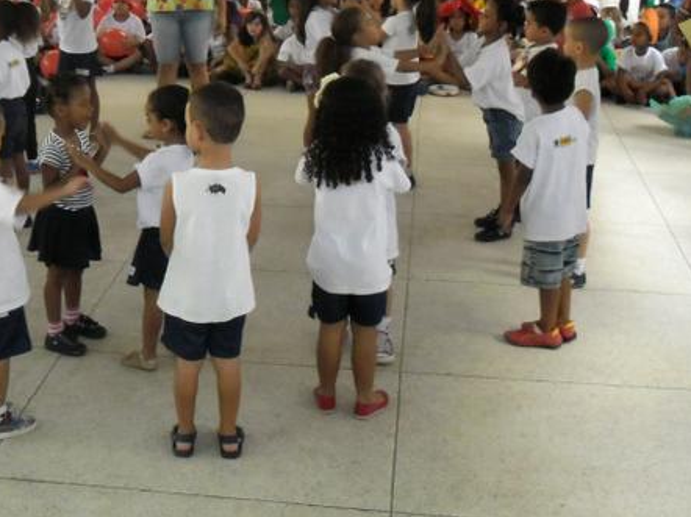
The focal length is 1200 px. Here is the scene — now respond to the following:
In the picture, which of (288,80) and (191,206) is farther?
(288,80)

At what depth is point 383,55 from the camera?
18.8 ft

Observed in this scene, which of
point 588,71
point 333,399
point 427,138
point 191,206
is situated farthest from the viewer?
point 427,138

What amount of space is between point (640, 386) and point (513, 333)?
53cm

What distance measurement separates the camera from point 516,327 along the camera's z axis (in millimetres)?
4932

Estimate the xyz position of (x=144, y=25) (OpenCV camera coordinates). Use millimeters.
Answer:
(-1595, -1853, 9356)

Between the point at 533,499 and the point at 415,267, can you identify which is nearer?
the point at 533,499

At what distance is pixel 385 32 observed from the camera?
6.09 metres

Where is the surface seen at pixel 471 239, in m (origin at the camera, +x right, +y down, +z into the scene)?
(0.61, -0.10, 5.99)

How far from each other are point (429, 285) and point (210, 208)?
6.75 ft

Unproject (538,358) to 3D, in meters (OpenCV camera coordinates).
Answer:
(0.72, 0.37, 4.67)

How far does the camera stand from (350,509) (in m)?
3.58

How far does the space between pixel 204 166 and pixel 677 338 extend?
88.5 inches

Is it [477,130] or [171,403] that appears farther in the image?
[477,130]

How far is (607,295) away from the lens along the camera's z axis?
5.32m

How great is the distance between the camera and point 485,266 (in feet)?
18.5

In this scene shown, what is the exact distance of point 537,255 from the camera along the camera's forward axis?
4531 mm

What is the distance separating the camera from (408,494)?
369 cm

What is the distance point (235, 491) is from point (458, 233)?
2.71 meters

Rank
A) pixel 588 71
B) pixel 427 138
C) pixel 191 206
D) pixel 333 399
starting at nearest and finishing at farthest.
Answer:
pixel 191 206
pixel 333 399
pixel 588 71
pixel 427 138

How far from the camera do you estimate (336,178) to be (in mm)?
3782

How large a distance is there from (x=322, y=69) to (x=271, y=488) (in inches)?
92.6

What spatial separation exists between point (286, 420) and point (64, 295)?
1174 mm
